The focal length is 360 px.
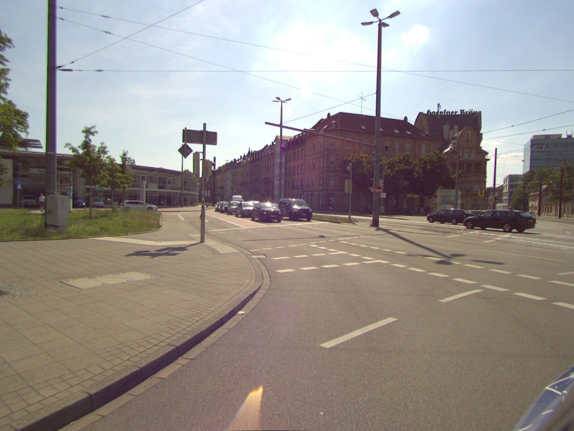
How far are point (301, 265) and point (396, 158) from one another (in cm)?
5735

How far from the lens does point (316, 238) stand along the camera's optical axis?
636 inches

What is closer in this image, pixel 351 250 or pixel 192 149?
pixel 351 250

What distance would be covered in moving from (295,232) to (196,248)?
811cm

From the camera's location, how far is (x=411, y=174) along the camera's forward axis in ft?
247

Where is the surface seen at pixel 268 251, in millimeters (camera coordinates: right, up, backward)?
(-597, -1138, -11735)

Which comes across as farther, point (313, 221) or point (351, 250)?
point (313, 221)

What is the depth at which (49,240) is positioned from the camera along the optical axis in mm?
11531

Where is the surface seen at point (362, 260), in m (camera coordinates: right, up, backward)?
(2.10, -1.19, -10.01)

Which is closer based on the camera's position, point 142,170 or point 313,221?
point 313,221

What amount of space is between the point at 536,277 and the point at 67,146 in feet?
73.6

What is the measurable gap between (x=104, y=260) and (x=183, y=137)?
255 inches

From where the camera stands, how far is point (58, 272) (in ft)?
23.0

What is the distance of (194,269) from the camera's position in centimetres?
801

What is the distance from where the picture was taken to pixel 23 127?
3103 centimetres

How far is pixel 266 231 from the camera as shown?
19.5 meters

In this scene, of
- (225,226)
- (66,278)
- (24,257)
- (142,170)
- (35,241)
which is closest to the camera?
(66,278)

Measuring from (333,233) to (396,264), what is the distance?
30.7ft

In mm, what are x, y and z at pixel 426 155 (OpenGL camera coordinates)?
(26427, 10950, -68880)

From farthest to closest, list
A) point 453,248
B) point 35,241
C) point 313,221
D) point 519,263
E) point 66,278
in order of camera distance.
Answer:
point 313,221 → point 453,248 → point 35,241 → point 519,263 → point 66,278

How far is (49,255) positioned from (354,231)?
1457cm

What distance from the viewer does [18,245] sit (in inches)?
393

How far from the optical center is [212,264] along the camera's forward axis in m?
8.85
